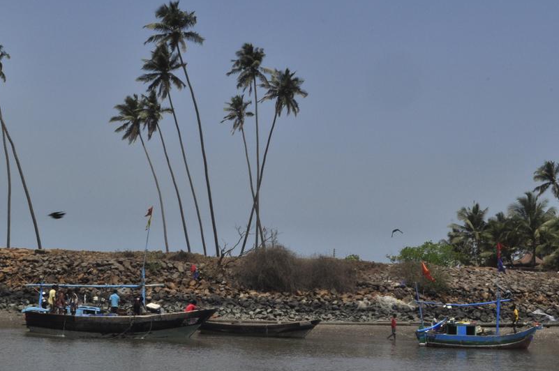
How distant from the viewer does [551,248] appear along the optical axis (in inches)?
3146

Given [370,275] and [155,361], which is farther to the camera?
[370,275]

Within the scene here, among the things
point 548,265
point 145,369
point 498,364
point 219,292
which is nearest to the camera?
point 145,369

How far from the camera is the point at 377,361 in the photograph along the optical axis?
136 feet

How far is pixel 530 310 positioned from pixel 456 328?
16.2 m

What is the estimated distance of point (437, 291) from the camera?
6564cm

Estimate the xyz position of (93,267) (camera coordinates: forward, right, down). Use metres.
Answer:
(64.13, -14.42, 6.34)

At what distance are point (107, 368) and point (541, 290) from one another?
139ft

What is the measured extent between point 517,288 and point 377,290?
11373 millimetres

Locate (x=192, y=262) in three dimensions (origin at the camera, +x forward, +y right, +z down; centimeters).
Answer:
(6976, -733, 647)

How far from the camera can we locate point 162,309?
57522 millimetres

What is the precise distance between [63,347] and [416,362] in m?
18.4

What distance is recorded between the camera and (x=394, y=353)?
148 feet

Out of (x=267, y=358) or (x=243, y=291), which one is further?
(x=243, y=291)

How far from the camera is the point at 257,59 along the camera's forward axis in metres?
79.6

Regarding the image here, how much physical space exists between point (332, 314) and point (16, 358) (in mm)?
27358

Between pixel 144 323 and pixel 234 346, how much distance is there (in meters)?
5.96

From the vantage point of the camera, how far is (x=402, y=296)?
65.5 metres

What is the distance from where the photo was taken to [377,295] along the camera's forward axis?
6496cm

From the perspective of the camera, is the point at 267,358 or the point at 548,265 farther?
the point at 548,265

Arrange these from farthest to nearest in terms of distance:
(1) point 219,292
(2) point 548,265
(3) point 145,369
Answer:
(2) point 548,265
(1) point 219,292
(3) point 145,369

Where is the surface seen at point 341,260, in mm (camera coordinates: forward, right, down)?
(67781, 5024, 6080)

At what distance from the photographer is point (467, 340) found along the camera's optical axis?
4880cm
